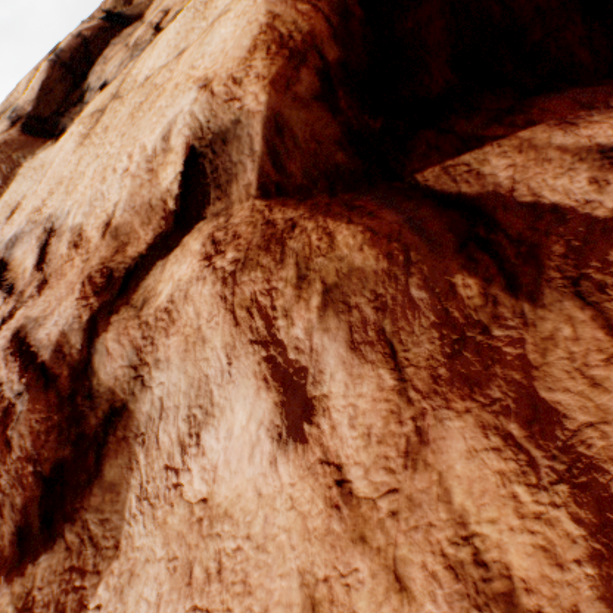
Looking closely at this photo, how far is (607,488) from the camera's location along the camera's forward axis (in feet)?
5.42

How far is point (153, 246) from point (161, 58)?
2686mm

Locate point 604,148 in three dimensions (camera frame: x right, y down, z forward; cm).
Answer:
(170, -89, 276)

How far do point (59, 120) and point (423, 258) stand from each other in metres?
7.42

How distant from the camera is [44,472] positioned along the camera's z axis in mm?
3121

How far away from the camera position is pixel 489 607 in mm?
1543

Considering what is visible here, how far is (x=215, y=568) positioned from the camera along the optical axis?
2.35m

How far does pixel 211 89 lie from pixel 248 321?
203 centimetres

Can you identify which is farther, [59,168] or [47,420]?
[59,168]

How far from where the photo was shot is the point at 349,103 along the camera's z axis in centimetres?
372

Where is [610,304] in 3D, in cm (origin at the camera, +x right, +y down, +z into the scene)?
(138, 0, 215)

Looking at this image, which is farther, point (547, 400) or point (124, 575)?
point (124, 575)

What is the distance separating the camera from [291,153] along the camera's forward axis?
3.49 m

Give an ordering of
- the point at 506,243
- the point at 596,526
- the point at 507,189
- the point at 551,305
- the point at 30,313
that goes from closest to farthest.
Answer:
the point at 596,526, the point at 551,305, the point at 506,243, the point at 507,189, the point at 30,313

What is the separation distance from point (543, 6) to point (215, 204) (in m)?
3.08

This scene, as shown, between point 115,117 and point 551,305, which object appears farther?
point 115,117

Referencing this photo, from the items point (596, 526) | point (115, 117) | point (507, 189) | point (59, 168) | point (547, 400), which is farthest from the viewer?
point (59, 168)

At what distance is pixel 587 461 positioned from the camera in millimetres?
1741

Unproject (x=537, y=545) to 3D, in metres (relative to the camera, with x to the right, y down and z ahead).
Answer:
(0.81, 0.84, 1.62)

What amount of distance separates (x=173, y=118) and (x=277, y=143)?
1.05 meters

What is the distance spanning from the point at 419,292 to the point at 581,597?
1.48 metres

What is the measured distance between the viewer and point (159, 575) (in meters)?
2.52

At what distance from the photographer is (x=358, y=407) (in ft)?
7.62
